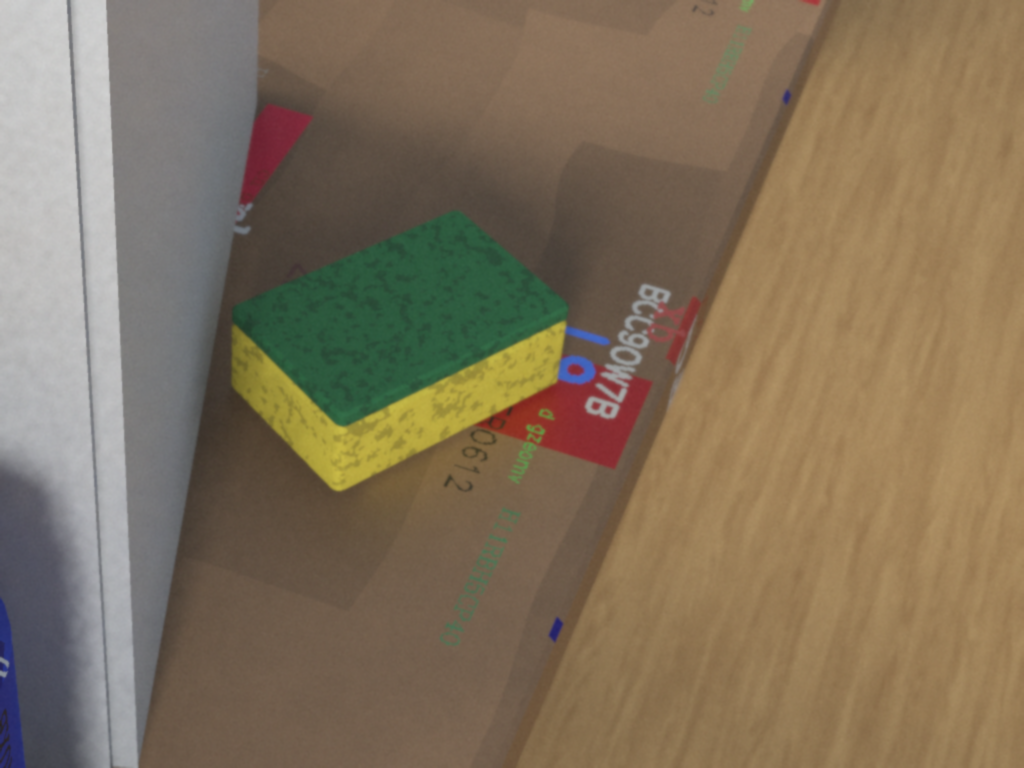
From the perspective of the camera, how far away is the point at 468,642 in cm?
57.7

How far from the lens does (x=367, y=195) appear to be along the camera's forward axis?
0.716 meters

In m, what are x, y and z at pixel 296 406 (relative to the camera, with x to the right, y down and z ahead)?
(-0.063, 0.007, 0.608)

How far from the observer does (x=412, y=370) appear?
23.83 inches

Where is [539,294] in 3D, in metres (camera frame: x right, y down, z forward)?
(0.008, -0.028, 0.636)

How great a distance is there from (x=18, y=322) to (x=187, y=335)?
5.75 inches

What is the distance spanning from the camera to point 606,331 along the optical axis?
67.7 cm

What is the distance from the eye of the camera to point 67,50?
379 millimetres

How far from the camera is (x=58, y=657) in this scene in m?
0.499

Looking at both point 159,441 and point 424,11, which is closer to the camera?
point 159,441

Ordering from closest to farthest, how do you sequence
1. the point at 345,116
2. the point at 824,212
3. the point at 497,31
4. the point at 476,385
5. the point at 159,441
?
1. the point at 159,441
2. the point at 476,385
3. the point at 345,116
4. the point at 497,31
5. the point at 824,212

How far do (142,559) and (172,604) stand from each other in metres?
0.072

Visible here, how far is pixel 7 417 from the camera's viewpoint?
0.444m

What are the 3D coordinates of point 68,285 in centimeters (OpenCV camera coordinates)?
(-9.0, -2.0, 41.8)

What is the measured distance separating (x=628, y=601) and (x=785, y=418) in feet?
0.969

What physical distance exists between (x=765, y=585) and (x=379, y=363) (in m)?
1.280

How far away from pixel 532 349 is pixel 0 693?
0.841ft

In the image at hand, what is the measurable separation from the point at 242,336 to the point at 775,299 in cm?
155.5

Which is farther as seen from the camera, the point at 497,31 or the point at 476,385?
the point at 497,31

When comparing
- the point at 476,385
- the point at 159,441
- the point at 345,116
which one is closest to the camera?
the point at 159,441

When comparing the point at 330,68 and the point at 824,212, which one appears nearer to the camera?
the point at 330,68

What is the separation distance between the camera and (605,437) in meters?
0.641

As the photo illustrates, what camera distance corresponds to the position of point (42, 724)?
518 mm
